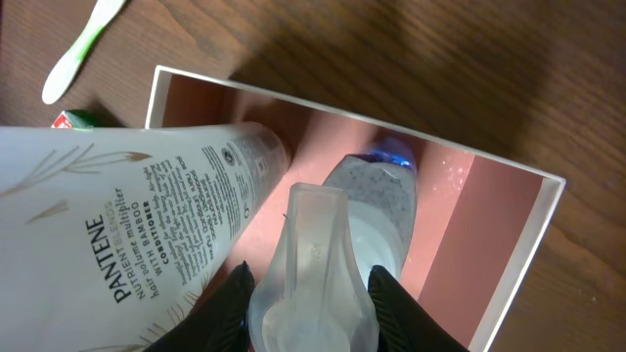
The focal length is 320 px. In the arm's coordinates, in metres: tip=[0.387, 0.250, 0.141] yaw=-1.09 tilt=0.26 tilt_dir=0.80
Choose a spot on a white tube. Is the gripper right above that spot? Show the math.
White tube: at (131, 203)
Going straight down, the gripper lands at: (309, 291)
Error right in the image ≈ -0.047 m
Error up in the image ≈ 0.028 m
Image right, in the arm's axes = (cos(yaw), sin(yaw)) = (cos(-1.09), sin(-1.09)) = (0.462, -0.887)
Image up, in the arm's axes = (-sin(yaw), cos(yaw)) = (0.887, 0.462)
Move = error right × image right + error up × image up = -0.047 × (0.462, -0.887) + 0.028 × (0.887, 0.462) = (0.003, 0.055) m
Target = tip + move = (0.387, 0.250) + (0.003, 0.055) = (0.390, 0.305) m
Length of the move = √(0.003² + 0.055²) = 0.055 m
Lined up (within 0.02 m)? 0.055 ≥ 0.02, so no
